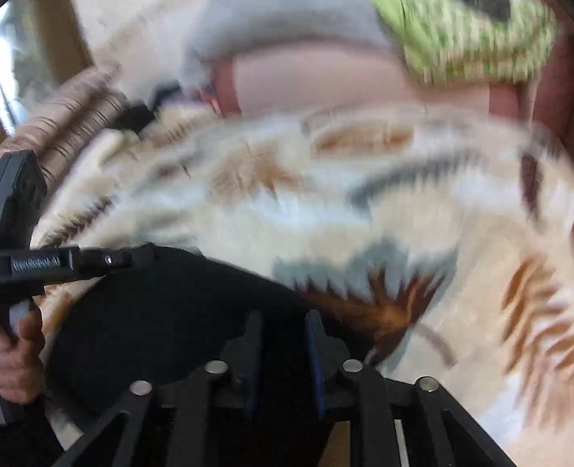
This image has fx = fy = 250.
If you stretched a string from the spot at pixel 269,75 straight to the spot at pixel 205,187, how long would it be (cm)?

41.3

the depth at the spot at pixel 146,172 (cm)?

41.3

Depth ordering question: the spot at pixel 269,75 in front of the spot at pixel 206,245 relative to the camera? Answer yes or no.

no

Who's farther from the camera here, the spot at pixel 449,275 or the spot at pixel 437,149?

spot at pixel 437,149

